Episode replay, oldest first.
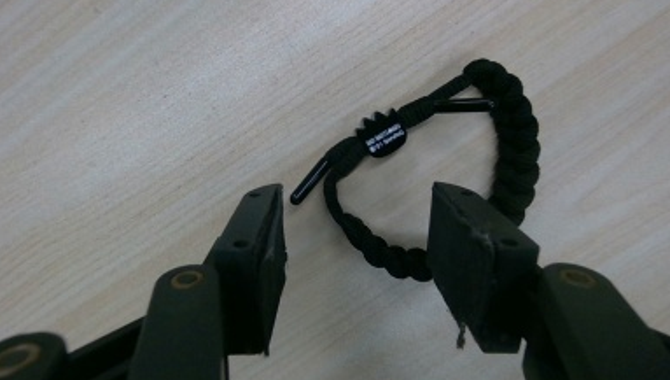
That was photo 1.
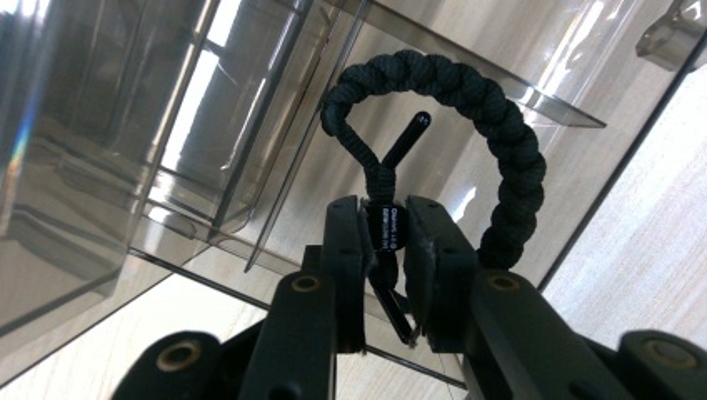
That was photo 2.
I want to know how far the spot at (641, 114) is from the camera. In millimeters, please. I'd estimate 126 mm.
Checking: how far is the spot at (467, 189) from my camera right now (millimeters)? That's 137 mm.
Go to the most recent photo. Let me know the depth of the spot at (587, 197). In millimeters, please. Roughly 133 mm from the viewpoint.
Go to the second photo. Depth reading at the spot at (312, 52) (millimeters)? Around 131 mm.
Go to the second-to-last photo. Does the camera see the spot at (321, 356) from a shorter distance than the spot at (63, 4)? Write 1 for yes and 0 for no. 0
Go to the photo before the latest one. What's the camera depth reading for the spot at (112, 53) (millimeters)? Estimated at 114 mm.
